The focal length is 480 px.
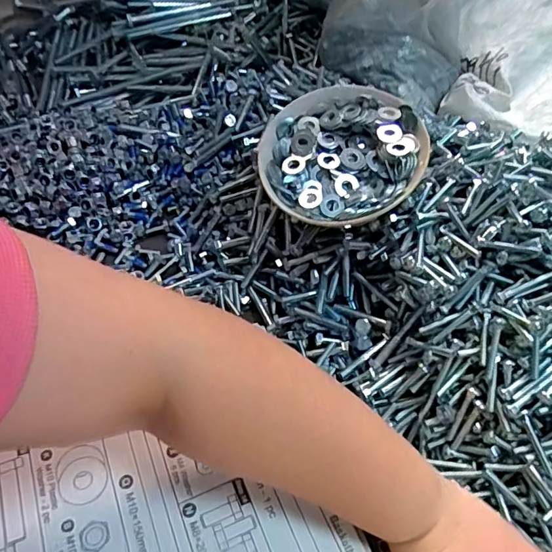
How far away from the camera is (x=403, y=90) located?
0.537 m

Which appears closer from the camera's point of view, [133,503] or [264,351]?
[264,351]

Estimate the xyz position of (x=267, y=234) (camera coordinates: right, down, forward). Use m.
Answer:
(-0.008, -0.039, 0.447)

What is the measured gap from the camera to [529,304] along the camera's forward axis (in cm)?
34.5

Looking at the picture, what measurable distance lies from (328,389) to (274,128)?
246 millimetres

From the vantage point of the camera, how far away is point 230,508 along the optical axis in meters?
0.315

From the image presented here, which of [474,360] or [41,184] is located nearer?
[474,360]

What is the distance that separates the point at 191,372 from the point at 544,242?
0.269 meters

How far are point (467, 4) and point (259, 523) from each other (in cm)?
64.5

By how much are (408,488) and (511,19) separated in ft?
1.820

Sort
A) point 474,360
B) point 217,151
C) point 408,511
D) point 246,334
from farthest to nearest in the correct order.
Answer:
point 217,151 > point 474,360 > point 408,511 > point 246,334

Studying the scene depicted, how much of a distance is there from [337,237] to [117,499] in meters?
0.265

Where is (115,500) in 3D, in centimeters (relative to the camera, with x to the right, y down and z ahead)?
(-10.4, 14.5, 31.3)

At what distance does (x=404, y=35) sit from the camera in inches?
21.61

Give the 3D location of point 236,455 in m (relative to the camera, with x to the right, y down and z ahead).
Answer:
(-0.020, 0.090, 0.243)

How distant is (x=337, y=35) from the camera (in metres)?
0.589

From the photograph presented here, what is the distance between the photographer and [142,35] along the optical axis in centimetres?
64.6

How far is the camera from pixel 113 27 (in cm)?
64.4

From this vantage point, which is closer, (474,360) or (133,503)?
(133,503)

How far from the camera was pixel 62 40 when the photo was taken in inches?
27.09

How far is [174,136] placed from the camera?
21.01 inches

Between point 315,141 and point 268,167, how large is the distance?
0.166ft

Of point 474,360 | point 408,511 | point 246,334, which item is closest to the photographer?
point 246,334
